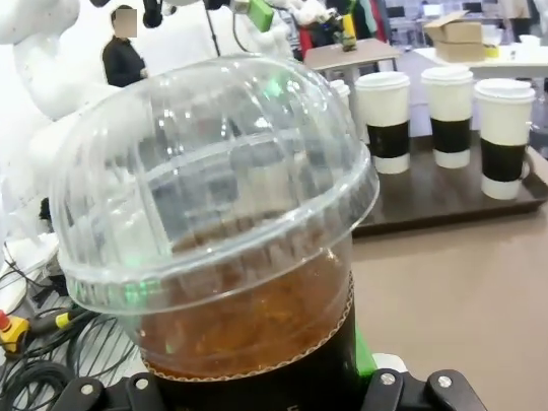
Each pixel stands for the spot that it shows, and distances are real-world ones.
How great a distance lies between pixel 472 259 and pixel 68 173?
0.440 metres

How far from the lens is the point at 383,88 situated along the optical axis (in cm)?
53.9

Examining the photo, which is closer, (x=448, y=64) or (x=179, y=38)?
(x=448, y=64)

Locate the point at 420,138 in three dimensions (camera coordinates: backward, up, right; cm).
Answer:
(-67.6, 13.3, 28.7)

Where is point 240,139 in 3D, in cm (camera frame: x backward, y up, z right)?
(-7.8, 1.4, -0.7)

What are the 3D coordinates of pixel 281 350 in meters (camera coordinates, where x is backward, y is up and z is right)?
(-0.083, -0.035, 0.002)

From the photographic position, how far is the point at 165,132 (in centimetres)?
7.8

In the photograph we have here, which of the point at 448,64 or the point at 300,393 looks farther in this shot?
the point at 448,64

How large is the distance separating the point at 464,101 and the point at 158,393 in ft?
1.911

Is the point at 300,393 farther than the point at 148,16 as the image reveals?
No

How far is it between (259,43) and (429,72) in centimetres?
184.9

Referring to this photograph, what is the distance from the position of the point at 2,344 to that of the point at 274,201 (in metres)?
0.845

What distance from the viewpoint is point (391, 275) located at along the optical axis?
418 mm

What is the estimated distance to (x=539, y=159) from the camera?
55.7 centimetres

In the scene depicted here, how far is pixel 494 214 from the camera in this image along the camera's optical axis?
1.469ft

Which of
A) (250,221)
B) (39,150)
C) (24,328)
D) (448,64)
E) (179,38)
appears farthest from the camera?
(179,38)

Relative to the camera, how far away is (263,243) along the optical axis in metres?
0.073

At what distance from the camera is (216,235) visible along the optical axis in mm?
73

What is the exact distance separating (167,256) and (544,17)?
14.529ft

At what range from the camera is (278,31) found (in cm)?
257.6

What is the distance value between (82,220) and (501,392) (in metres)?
0.335

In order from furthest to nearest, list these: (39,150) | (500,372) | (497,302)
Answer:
(39,150) → (497,302) → (500,372)

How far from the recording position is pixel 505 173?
0.449 metres
